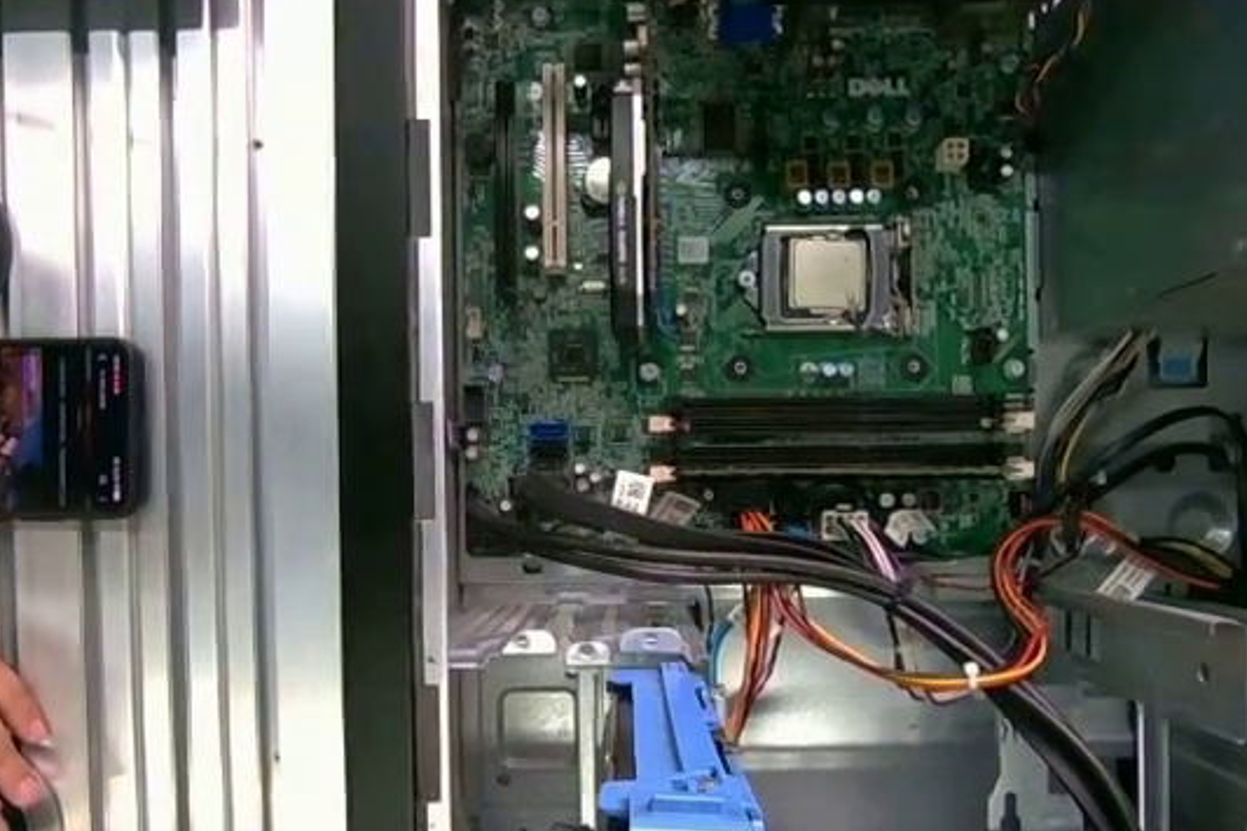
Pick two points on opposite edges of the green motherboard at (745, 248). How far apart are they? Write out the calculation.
Actual size ~ 24.5 cm
Edge pixels: (457, 248), (1025, 248)
Apparent size = 1025 - 457 = 568 px
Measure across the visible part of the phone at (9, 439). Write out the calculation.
Actual size ~ 7.9 cm
Edge pixels: (9, 340), (9, 518)
Apparent size = 518 - 340 = 178 px
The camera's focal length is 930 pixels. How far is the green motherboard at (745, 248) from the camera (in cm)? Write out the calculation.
Depth = focal length * actual size / apparent size = 930 * 24.5 / 568 = 40.1 cm
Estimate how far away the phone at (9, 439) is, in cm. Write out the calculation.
Depth = focal length * actual size / apparent size = 930 * 7.9 / 178 = 41.3 cm
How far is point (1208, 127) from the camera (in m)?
0.28
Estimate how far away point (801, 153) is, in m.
0.40
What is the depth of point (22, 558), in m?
0.42
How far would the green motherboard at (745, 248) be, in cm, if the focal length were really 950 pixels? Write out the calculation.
Depth = focal length * actual size / apparent size = 950 * 24.5 / 568 = 41.0 cm
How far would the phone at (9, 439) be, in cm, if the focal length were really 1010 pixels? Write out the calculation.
Depth = focal length * actual size / apparent size = 1010 * 7.9 / 178 = 44.8 cm
